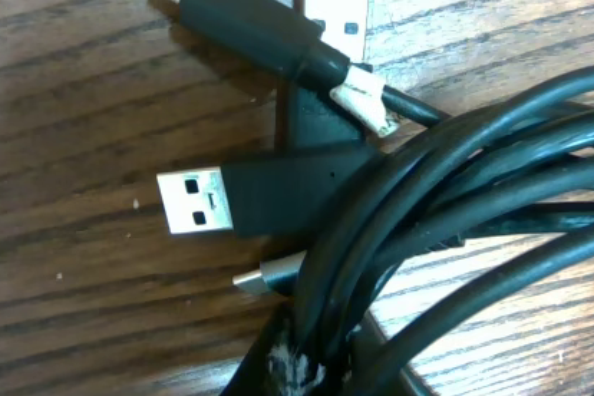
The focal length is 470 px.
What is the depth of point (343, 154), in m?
0.09
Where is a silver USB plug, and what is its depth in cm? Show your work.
Location: (192, 191)
Opposite edges: (190, 170), (198, 231)
Size in pixels = √((198 − 190)² + (231 − 170)²) = 62 px
Physical size ≈ 1.2 cm
Distance from the camera = focal length × physical size / size in pixels = 470 × 1.2 / 62 = 9.1 cm
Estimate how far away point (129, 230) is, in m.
0.09
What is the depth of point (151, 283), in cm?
9.1
